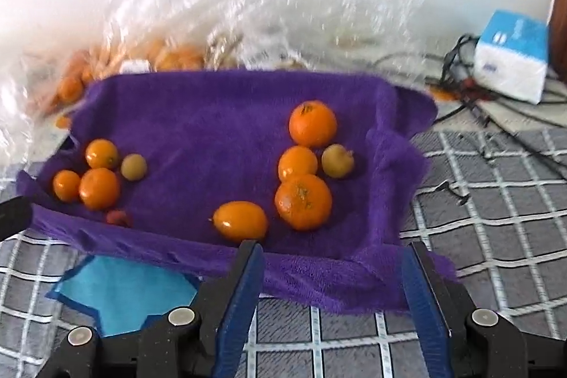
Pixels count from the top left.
Printed on a clear overhead transparency and flipped over, which side of the large orange at (302, 200) would the blue-and-white tissue pack show up on, right or left?
[A] right
[B] left
-> [B]
If the arm must grab whichever item is horizontally nearer the left edge of the image, which does it take, the blue-and-white tissue pack or the large orange at (302, 200)?
[A] the large orange
[B] the blue-and-white tissue pack
-> [A]
